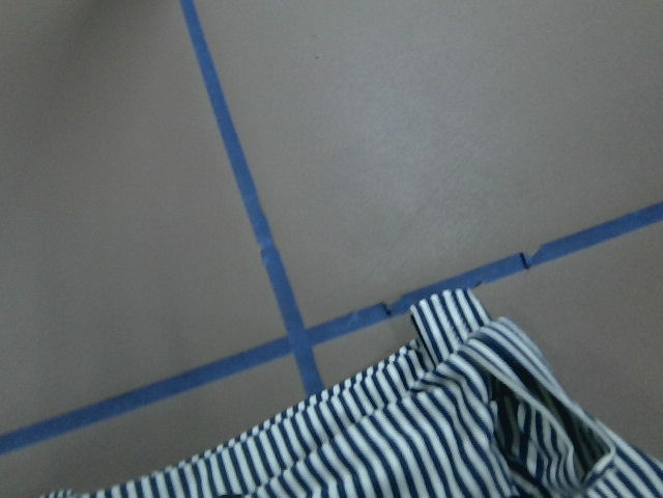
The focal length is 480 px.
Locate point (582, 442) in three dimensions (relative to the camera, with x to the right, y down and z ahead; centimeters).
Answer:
(10.6, 8.2, 20.2)

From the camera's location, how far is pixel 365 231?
27.2 centimetres

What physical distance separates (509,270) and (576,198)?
6.0 centimetres

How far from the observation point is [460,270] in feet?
0.84

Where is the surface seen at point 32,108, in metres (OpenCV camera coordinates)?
(-0.214, -0.099, 0.340)

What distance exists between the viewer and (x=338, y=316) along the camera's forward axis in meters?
0.25

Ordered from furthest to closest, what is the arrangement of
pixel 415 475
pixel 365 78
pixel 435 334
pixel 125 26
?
1. pixel 125 26
2. pixel 365 78
3. pixel 435 334
4. pixel 415 475

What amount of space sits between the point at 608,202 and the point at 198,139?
249 millimetres

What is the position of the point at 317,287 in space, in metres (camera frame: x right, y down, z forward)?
(-0.008, 0.022, 0.260)

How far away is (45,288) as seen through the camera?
27.8 cm

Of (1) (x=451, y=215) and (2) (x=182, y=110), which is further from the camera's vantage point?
(2) (x=182, y=110)

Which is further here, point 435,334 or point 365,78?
point 365,78

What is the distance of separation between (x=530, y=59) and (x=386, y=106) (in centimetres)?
10.0

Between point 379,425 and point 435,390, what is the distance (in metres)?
0.03

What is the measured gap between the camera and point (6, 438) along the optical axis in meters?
0.24

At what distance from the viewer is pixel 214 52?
0.34m

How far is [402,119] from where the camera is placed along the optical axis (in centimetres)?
30.3

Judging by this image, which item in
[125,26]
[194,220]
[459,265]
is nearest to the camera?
[459,265]

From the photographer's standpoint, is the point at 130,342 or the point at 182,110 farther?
the point at 182,110

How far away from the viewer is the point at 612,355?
23.0 centimetres

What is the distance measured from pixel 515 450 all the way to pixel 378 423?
0.194 ft

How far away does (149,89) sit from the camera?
33.5cm

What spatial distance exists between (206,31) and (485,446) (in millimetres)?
328
